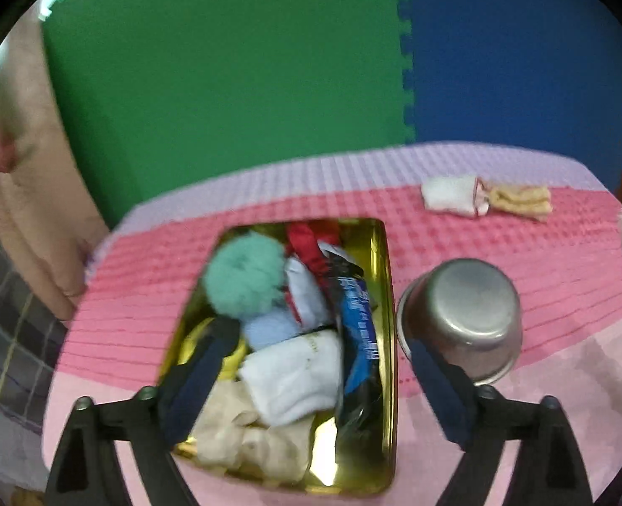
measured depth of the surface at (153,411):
2.3 inches
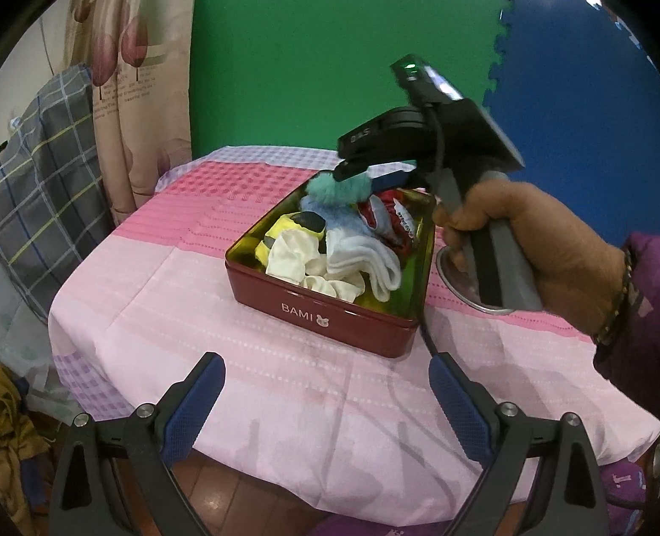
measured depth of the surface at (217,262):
11.2 inches
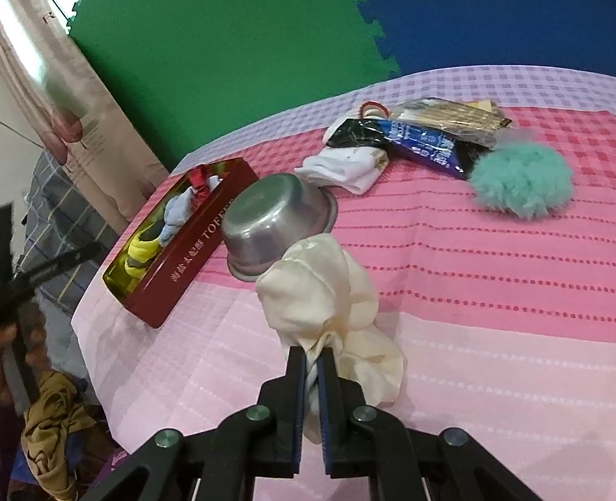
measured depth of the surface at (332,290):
4.6 inches
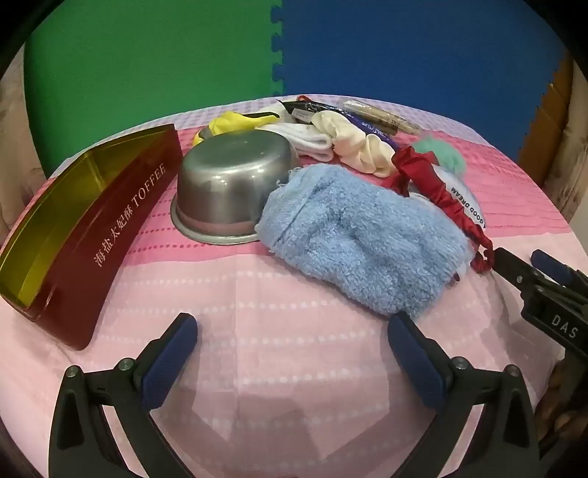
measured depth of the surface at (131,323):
4.3 inches
